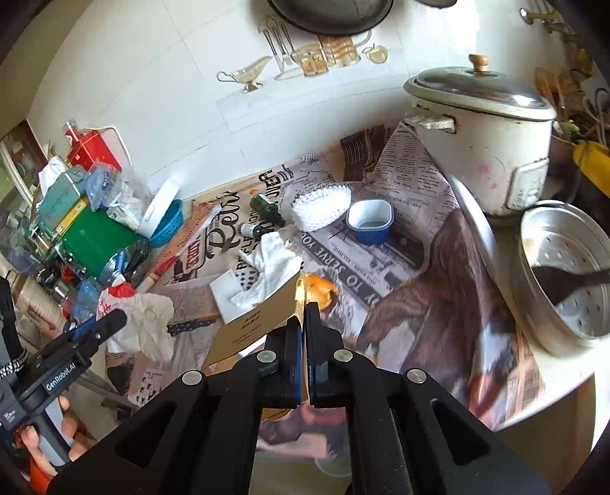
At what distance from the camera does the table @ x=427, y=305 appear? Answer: Seen from the camera, the table @ x=427, y=305 lies at a depth of 0.251 meters.
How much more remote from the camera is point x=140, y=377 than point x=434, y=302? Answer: Compared with point x=434, y=302, point x=140, y=377 is farther from the lens by 0.066 meters.
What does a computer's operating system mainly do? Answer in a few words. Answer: Manages hardware and runs programs
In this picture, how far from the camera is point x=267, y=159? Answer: Looking through the camera, point x=267, y=159 is about 0.544 meters away.
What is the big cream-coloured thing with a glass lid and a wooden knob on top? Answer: An electric cooking pot
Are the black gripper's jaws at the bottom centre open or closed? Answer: The gripper looks closed, or very nearly so, with its two fingertips close together.
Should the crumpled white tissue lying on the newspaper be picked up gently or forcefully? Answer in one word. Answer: Gently
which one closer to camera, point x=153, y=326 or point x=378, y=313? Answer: When point x=153, y=326 and point x=378, y=313 are compared by distance to the camera, the closer is point x=153, y=326.
